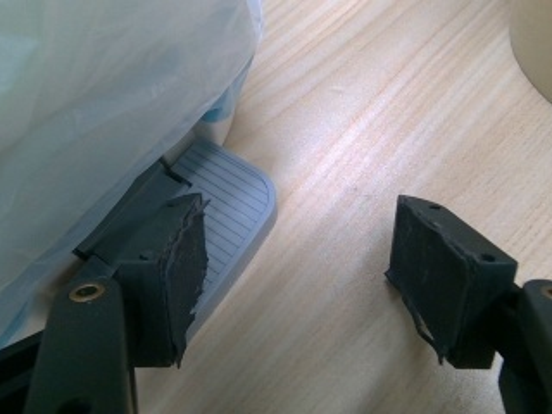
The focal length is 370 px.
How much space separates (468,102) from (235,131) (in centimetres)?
8.5

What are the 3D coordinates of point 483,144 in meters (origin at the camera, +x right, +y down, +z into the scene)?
(0.068, -0.021, 0.123)

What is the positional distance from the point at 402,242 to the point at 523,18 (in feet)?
0.342

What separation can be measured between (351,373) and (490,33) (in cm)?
14.0

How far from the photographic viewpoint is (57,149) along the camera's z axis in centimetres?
7.1

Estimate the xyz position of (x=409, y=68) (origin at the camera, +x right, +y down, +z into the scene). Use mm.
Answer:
(52, -55, 147)

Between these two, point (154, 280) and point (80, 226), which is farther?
point (80, 226)

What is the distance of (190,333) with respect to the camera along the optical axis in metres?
0.105

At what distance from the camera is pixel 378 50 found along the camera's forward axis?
6.13 inches

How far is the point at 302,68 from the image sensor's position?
0.159 metres

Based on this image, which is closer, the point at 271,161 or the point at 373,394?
the point at 373,394

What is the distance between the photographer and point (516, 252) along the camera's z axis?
0.104 m

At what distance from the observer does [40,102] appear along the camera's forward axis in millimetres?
64

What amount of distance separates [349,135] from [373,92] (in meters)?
0.023

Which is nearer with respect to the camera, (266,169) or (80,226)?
(80,226)

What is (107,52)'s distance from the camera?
0.069 m

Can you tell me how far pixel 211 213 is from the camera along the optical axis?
11.3cm

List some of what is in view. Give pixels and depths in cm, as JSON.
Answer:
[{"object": "white bag", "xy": [33, 111], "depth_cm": 6.4}]
